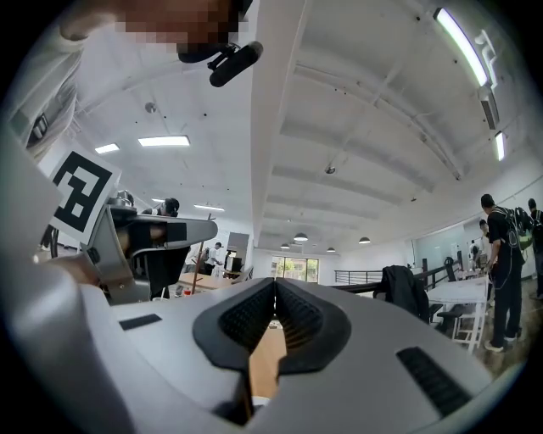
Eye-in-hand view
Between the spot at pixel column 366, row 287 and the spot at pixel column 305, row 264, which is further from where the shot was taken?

The spot at pixel column 305, row 264 sits farther back.

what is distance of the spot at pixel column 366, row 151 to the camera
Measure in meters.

Roughly 2.41m from the viewpoint.

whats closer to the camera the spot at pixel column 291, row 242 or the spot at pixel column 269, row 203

The spot at pixel column 269, row 203, I think.

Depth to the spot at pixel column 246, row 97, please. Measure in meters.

1.78m.

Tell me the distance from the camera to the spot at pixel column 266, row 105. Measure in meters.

0.74m or so.

